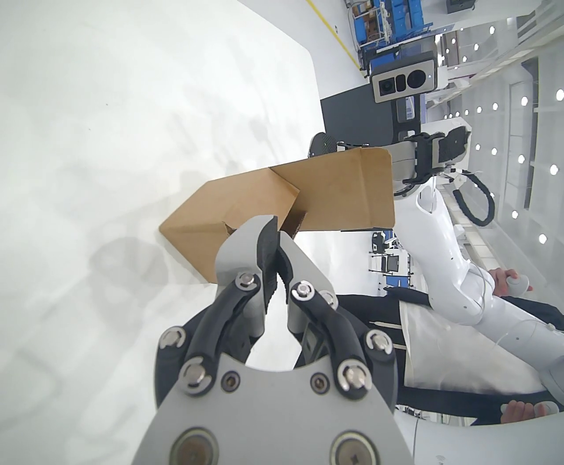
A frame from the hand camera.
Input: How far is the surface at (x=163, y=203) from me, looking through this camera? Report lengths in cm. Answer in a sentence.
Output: Looking through the camera, the surface at (x=163, y=203) is about 18.6 cm away.
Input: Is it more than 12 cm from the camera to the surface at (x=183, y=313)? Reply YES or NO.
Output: YES.
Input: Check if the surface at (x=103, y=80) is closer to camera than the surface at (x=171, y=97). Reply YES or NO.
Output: YES.
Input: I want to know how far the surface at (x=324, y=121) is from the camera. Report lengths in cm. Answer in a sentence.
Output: The surface at (x=324, y=121) appears at a camera distance of 108.3 cm.
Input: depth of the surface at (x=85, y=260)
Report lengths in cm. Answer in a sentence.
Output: The depth of the surface at (x=85, y=260) is 13.6 cm.
